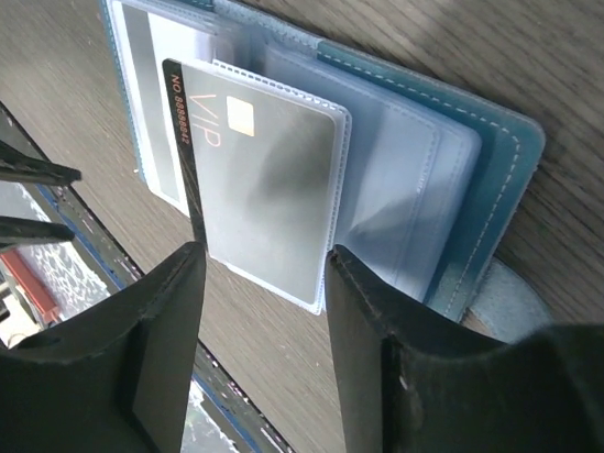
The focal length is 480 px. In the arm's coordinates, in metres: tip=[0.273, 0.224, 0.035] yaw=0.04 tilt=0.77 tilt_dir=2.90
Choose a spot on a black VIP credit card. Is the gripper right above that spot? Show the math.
Black VIP credit card: at (262, 134)
Where the gripper would land: (282, 237)
Error right in the picture ≈ -0.003 m
Error up in the picture ≈ 0.039 m
Picture right, in the arm's axes = (cos(yaw), sin(yaw)) = (cos(0.04), sin(0.04)) = (0.999, 0.040)
Picture up, in the arm's axes = (-sin(yaw), cos(yaw)) = (-0.040, 0.999)
Move = error right × picture right + error up × picture up = -0.003 × (0.999, 0.040) + 0.039 × (-0.040, 0.999) = (-0.005, 0.039) m
Target = tip + move = (0.273, 0.224) + (-0.005, 0.039) = (0.268, 0.263) m
Distance to move = √((-0.005)² + 0.039²) = 0.039 m
Lined up (within 0.02 m)? 0.039 ≥ 0.02, so no
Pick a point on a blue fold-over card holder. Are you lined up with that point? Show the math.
Blue fold-over card holder: at (453, 147)
Where the gripper would land: (282, 237)
Error right in the picture ≈ 0.044 m
Error up in the picture ≈ 0.051 m
Picture right, in the arm's axes = (cos(yaw), sin(yaw)) = (cos(0.04), sin(0.04)) = (0.999, 0.040)
Picture up, in the arm's axes = (-sin(yaw), cos(yaw)) = (-0.040, 0.999)
Move = error right × picture right + error up × picture up = 0.044 × (0.999, 0.040) + 0.051 × (-0.040, 0.999) = (0.042, 0.053) m
Target = tip + move = (0.273, 0.224) + (0.042, 0.053) = (0.315, 0.277) m
Distance to move = √(0.042² + 0.053²) = 0.068 m
Lined up (within 0.02 m)? 0.068 ≥ 0.02, so no
